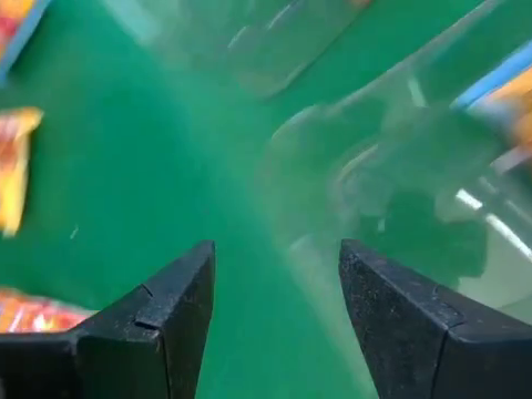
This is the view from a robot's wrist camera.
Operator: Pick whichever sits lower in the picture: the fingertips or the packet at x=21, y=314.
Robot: In the picture, the packet at x=21, y=314 appears lower than the fingertips.
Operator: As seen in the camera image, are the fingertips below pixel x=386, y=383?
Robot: No.
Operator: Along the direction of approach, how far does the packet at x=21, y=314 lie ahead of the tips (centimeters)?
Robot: Counting only the direction the gripper points, the packet at x=21, y=314 is ahead of the jaw tips by 17.5 cm.
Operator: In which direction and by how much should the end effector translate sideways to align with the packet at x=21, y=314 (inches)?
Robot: The left-right offset of the packet at x=21, y=314 with respect to the end effector is 8.7 in left.
